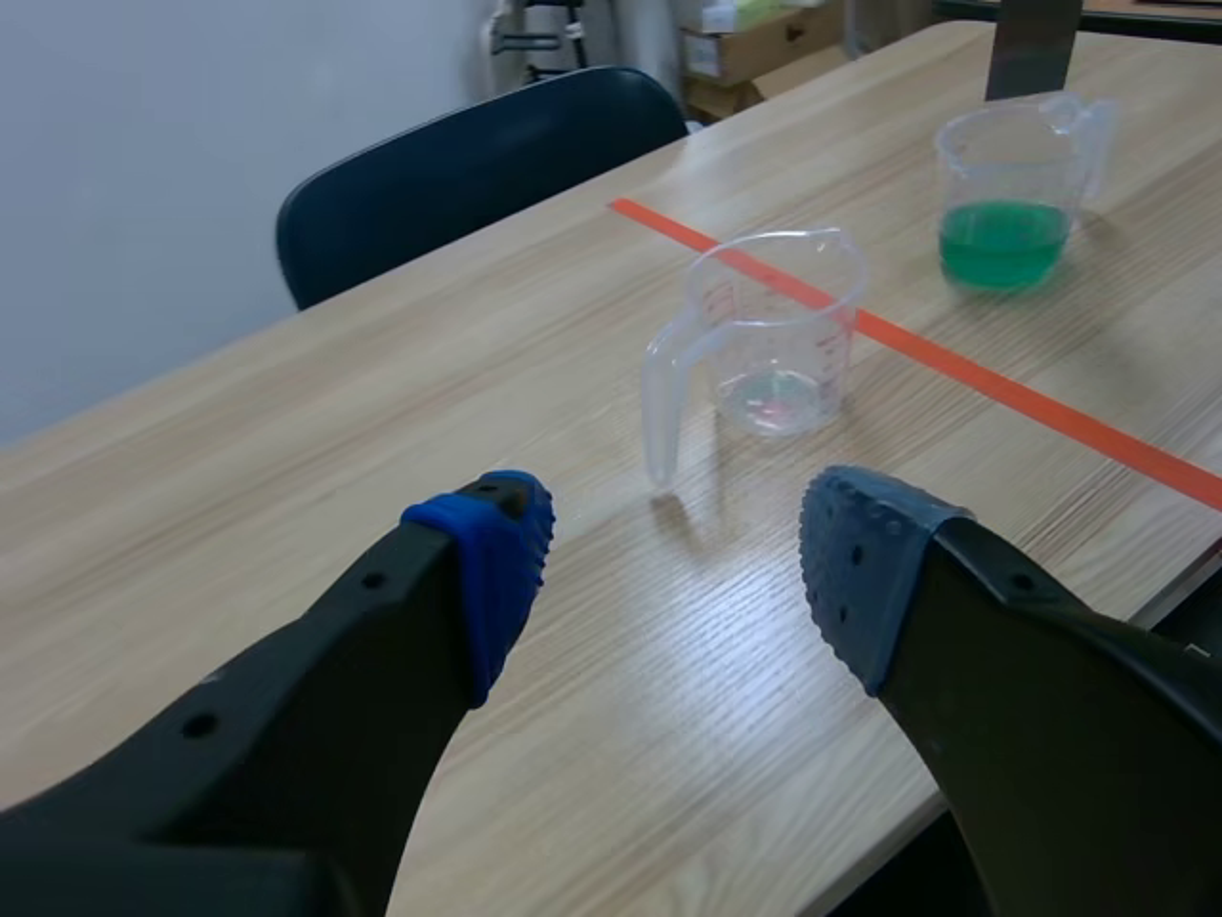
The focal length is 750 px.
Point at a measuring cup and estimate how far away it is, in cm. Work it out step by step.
Location: (774, 352)
Endpoints: (646, 357), (846, 357)
Apparent span = 846 - 646 = 200 px
Real span ≈ 10.5 cm
Depth = focal length · real span / apparent span = 750 · 10.5 / 200 = 39.4 cm
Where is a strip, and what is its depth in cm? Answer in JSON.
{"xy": [1159, 467], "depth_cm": 36.0}
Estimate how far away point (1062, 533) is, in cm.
34.3
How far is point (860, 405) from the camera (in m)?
0.43
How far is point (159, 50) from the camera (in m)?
0.89
